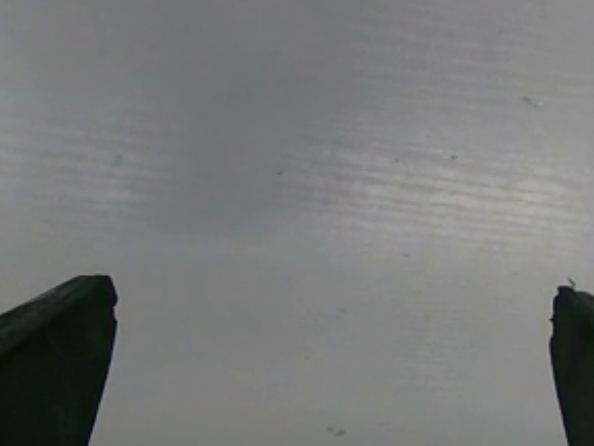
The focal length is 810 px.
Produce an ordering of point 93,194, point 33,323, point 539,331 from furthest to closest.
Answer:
point 539,331 > point 93,194 > point 33,323

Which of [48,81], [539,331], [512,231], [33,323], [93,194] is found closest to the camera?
[33,323]

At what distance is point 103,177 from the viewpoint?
27.0 centimetres

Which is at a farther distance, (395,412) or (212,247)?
(395,412)

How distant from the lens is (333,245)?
30.1cm

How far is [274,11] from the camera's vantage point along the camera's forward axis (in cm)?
25.4

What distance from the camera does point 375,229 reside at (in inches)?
11.88

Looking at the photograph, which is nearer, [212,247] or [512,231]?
[212,247]

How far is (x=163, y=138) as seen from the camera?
267 mm

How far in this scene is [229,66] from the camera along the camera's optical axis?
10.24 inches

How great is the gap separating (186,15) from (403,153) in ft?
0.298

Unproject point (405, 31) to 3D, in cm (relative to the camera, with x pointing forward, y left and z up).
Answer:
(26.7, -3.6, 6.4)

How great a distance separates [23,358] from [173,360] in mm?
200

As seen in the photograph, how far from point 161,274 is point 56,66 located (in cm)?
8.2

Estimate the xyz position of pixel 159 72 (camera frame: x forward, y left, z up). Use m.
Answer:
(0.257, 0.043, 0.047)

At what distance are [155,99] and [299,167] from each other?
55mm

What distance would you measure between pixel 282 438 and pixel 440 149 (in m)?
0.141

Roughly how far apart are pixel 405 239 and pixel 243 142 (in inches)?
2.97

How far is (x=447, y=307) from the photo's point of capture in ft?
1.073

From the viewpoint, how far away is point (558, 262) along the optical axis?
32.9 cm

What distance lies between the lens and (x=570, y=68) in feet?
0.940

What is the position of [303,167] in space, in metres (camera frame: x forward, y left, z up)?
(0.283, -0.002, 0.019)
